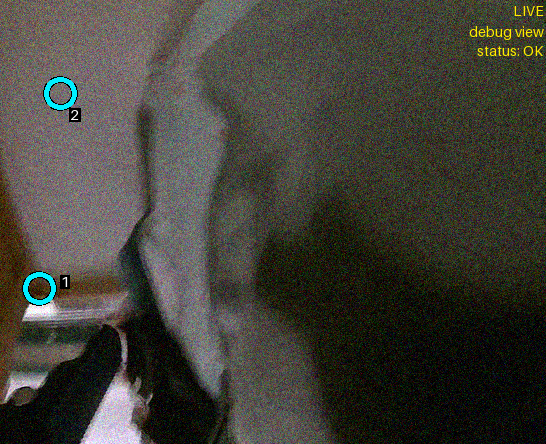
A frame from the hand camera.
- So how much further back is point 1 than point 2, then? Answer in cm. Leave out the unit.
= 38.0
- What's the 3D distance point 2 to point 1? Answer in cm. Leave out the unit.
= 98.2
